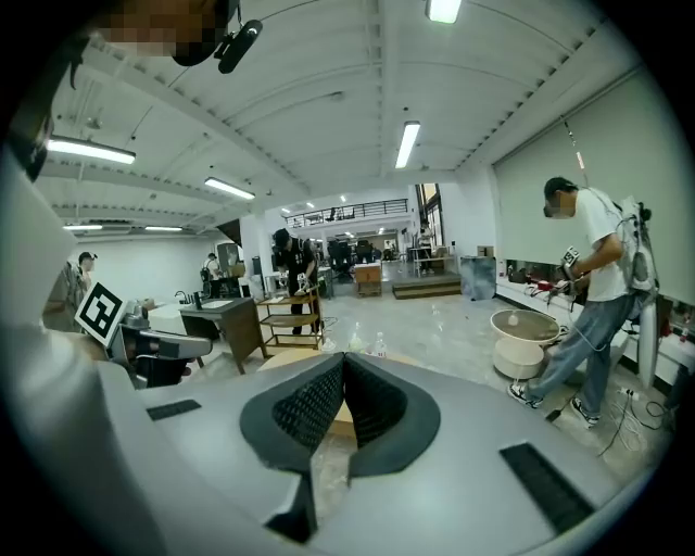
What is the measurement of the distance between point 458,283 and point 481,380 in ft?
9.22

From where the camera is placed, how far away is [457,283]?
3282mm

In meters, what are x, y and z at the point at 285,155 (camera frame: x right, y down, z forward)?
(-1.022, -1.959, 2.294)

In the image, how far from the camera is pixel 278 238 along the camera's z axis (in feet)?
5.24

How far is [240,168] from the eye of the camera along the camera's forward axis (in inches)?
90.16

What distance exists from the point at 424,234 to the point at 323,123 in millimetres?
3522

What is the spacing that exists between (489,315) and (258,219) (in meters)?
5.30

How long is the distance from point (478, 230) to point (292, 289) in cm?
372.2

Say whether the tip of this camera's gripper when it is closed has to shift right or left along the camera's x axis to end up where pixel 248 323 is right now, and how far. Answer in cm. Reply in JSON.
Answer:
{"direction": "left", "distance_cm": 100.2}

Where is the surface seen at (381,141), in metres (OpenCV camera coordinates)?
(0.552, -2.056, 2.125)

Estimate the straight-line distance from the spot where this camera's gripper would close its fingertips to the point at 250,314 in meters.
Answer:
1.78

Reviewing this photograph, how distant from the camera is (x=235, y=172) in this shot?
7.669 feet

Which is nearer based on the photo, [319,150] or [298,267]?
[298,267]

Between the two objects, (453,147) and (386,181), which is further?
(386,181)

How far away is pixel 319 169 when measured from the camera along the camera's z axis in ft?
9.81

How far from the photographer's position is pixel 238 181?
2698 mm

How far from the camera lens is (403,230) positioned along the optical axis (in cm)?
503.4

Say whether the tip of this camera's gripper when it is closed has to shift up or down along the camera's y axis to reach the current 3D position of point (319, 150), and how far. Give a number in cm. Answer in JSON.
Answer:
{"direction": "up", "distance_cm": 209.6}

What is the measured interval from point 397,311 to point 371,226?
309.2cm

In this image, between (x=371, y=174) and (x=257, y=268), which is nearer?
(x=371, y=174)

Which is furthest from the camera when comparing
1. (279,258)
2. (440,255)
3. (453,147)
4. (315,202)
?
(315,202)

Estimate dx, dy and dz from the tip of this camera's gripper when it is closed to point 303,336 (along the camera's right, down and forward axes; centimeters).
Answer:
(-52.5, 73.0, 181.5)

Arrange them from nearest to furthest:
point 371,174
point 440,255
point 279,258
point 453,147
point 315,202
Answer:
point 279,258
point 453,147
point 371,174
point 440,255
point 315,202

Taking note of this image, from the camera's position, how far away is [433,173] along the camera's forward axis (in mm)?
3247

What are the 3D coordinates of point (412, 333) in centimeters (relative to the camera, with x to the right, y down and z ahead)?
(83.4, 77.3, 192.4)

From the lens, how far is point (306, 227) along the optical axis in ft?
15.98

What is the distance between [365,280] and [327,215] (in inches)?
100.66
